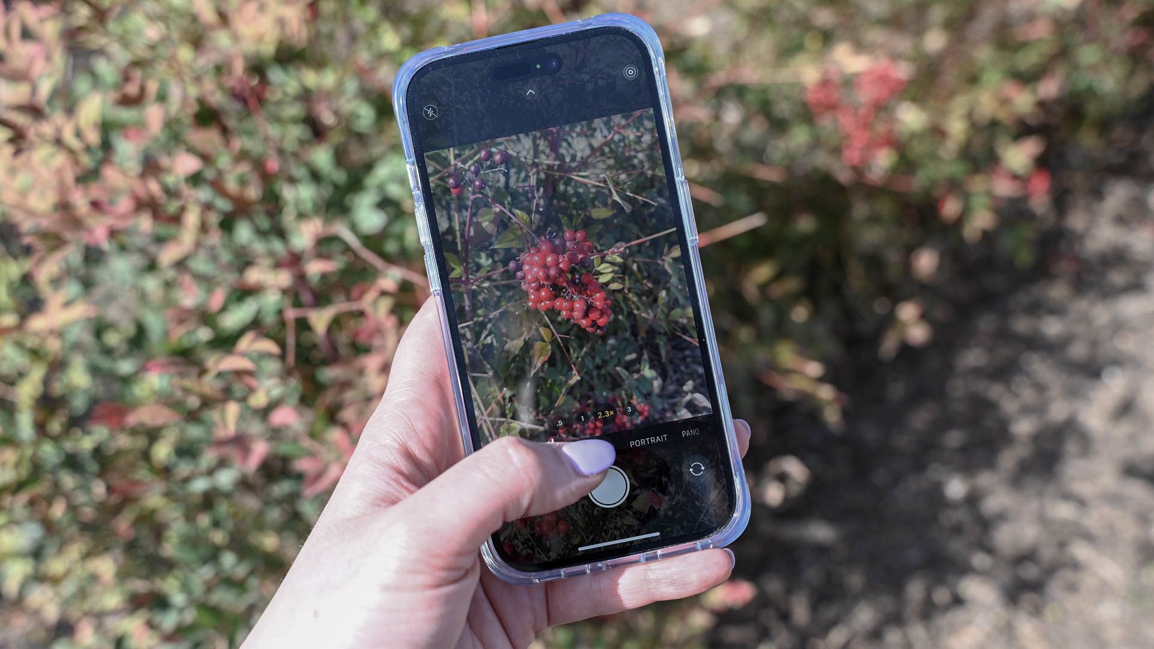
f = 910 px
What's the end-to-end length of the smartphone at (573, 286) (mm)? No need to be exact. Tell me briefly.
148 mm end to end.

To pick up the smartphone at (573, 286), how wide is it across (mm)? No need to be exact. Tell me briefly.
Something like 72 mm.

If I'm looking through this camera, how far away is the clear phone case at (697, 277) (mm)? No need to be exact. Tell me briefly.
The depth is 253 mm.

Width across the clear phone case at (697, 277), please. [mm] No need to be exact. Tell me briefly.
About 71 mm across.

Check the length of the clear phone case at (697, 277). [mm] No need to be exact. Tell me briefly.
It's 147 mm long.

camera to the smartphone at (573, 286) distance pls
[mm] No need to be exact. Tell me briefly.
Its depth is about 248 mm.

